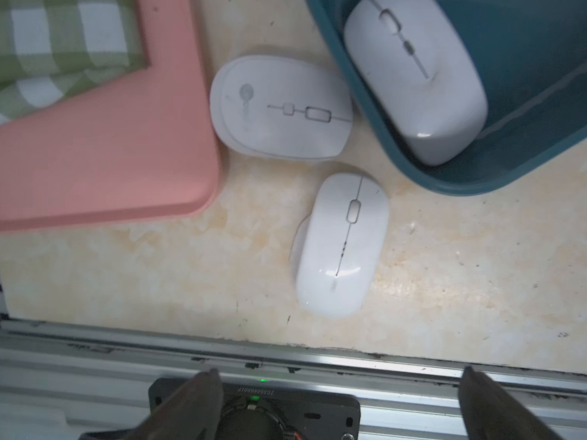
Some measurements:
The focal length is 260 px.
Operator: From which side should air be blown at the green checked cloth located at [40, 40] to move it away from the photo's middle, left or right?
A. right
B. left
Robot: A
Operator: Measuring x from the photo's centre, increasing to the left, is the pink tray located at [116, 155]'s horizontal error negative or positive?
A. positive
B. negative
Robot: A
